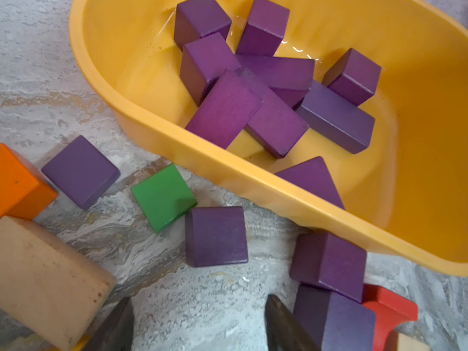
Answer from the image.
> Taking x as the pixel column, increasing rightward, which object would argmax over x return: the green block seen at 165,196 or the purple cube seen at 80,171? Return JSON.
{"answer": "the green block"}
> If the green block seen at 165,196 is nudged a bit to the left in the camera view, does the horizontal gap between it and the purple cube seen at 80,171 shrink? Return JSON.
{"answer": "yes"}
